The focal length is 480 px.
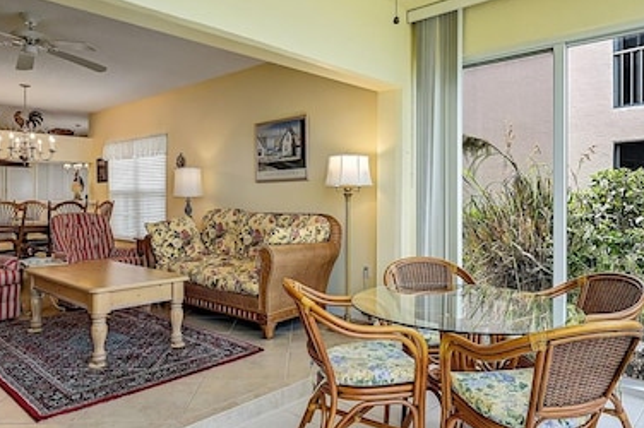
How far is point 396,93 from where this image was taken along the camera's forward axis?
4.08 m

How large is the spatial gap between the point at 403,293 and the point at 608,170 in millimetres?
1751

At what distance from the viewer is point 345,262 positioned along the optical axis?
4.71 metres

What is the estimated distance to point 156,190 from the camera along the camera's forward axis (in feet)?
24.5

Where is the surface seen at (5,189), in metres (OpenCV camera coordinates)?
(-5.67, -0.46, 8.69)

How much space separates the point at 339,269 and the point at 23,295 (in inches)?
141

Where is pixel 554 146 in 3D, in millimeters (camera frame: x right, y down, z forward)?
(1692, -497, 3401)

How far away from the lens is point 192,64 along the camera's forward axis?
18.3ft

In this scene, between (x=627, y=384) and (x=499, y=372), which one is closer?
(x=499, y=372)

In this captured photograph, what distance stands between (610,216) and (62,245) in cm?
533

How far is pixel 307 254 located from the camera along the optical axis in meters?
4.20

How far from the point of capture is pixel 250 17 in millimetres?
2883

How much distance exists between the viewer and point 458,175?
3828 millimetres

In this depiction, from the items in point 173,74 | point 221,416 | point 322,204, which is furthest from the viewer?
point 173,74

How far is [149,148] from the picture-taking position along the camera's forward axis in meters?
7.56

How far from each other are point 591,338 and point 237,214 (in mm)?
4357

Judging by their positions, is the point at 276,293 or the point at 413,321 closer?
the point at 413,321

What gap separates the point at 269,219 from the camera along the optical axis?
16.5 ft

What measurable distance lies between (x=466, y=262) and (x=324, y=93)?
2.23 meters

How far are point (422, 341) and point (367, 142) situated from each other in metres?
2.72

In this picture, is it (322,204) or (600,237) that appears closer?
(600,237)

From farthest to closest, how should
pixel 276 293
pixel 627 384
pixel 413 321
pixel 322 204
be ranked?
pixel 322 204 > pixel 276 293 > pixel 627 384 > pixel 413 321

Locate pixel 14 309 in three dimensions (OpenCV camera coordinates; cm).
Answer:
(-285, 87, 453)
